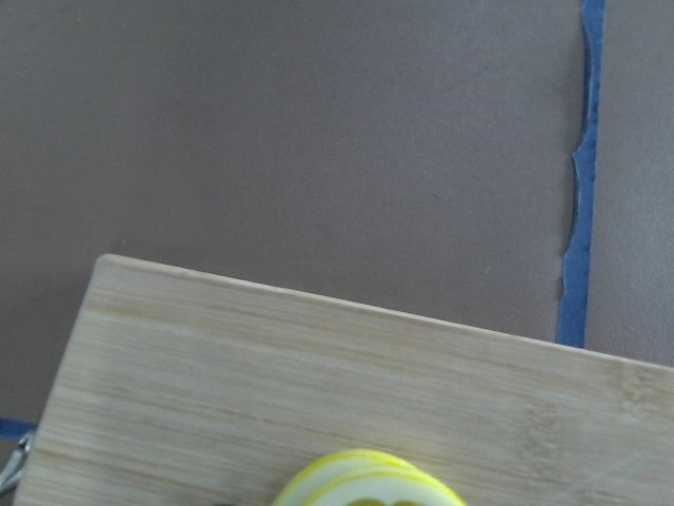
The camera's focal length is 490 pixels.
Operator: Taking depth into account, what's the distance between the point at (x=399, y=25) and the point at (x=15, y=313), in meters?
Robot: Close to 0.194 m.
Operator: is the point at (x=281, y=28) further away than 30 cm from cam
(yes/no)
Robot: no
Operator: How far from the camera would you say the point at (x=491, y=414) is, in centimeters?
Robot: It's about 15.5 cm away.
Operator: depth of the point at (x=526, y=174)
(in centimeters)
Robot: About 19.5 cm from the camera.
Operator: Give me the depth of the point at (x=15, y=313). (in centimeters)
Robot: Depth: 18.1 cm.
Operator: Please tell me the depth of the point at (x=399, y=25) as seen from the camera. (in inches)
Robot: 8.4 in, roughly.
